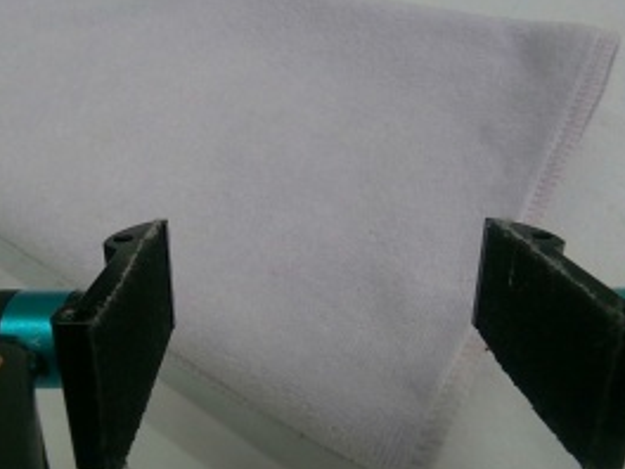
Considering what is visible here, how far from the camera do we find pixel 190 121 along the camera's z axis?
0.210m

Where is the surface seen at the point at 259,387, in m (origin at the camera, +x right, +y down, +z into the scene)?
(-0.015, 0.041, 0.138)

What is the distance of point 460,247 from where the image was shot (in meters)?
0.168

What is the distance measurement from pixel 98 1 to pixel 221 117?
128 millimetres

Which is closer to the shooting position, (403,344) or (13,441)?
(13,441)

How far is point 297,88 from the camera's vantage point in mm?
221

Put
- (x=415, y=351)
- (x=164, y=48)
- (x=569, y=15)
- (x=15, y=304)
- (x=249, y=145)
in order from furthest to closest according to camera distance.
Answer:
1. (x=569, y=15)
2. (x=164, y=48)
3. (x=249, y=145)
4. (x=415, y=351)
5. (x=15, y=304)

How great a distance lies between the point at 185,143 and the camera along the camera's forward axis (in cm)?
20.2

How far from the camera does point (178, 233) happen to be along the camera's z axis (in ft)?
0.568

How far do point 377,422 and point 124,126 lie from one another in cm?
15.3

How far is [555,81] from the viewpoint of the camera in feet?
0.704

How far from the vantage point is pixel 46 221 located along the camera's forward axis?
176 millimetres

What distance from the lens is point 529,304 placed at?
8.2cm

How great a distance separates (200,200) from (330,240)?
0.164 feet

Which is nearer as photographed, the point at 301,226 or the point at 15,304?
the point at 15,304

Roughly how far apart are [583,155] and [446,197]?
63 mm

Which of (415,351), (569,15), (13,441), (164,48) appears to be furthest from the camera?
(569,15)

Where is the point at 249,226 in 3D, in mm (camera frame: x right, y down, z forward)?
(-22, -3, 175)

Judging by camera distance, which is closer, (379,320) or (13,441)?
(13,441)

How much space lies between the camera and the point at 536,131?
0.657 feet

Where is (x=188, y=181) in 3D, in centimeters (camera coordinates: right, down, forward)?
(-4.6, -2.0, 18.9)

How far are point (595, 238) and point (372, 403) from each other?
0.097m

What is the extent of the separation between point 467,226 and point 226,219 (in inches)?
3.18
